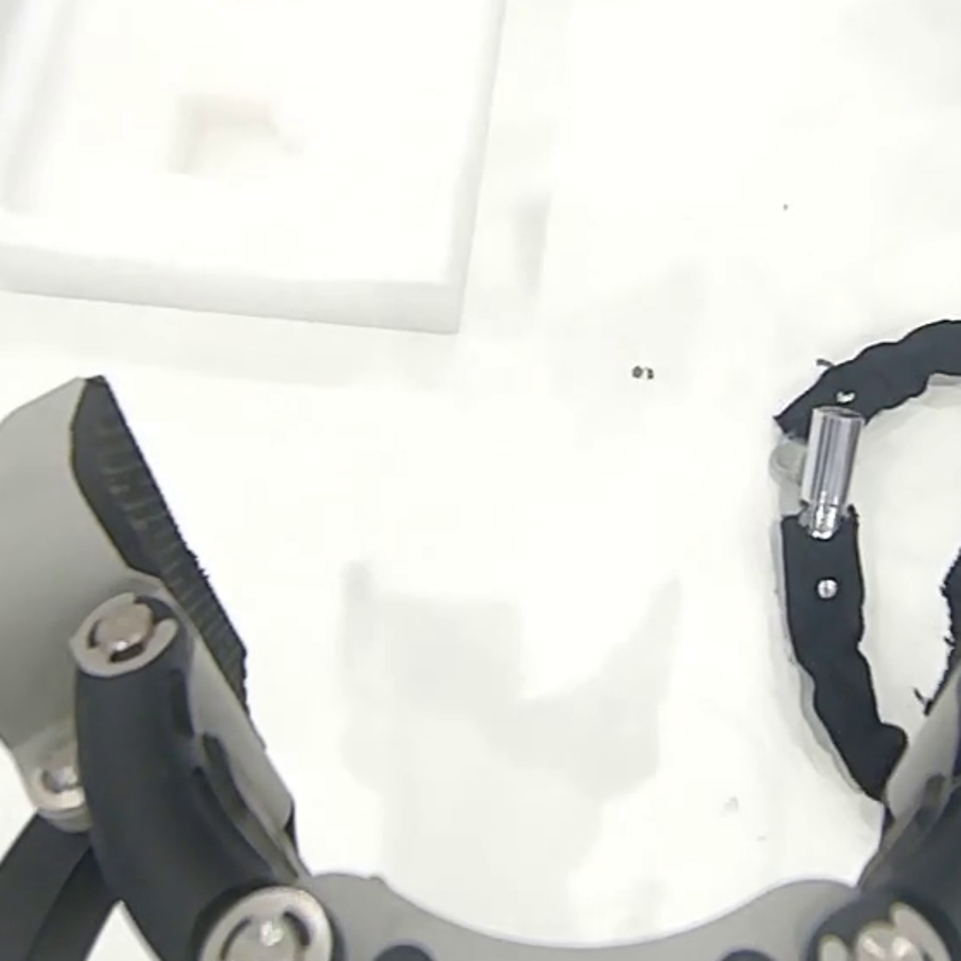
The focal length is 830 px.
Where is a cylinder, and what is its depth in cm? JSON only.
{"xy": [824, 471], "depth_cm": 30.8}
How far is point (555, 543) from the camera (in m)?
0.329
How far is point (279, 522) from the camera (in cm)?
32.7
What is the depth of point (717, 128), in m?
0.387
